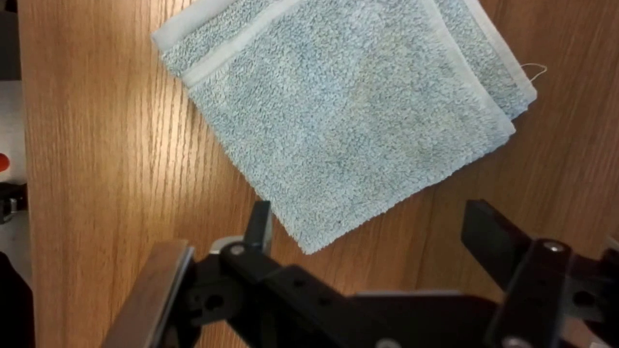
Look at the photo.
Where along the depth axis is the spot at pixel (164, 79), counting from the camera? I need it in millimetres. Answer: 237
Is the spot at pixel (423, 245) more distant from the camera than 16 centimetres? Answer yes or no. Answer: yes
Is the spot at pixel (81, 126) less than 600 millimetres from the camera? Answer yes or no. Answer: yes
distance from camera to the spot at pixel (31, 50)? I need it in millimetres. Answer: 230
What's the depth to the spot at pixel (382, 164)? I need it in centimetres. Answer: 23.3
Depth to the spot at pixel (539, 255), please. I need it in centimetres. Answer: 10.3
